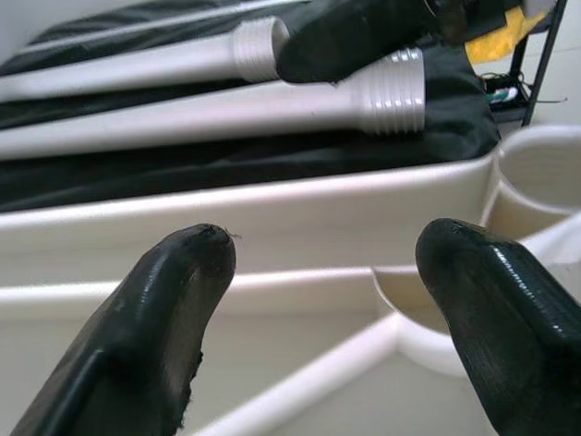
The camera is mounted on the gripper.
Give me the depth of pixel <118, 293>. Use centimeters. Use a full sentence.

Pixel <118, 293> has a depth from the camera of 6.4 centimeters.

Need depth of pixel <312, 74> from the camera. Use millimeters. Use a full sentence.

In this image, the depth of pixel <312, 74> is roughly 171 millimeters.

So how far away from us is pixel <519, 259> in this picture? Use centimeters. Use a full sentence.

The depth of pixel <519, 259> is 6.8 centimeters.

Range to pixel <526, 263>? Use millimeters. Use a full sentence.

Pixel <526, 263> is at a depth of 67 millimeters.

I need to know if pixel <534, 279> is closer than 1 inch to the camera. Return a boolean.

False

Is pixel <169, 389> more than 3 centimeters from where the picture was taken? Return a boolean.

True

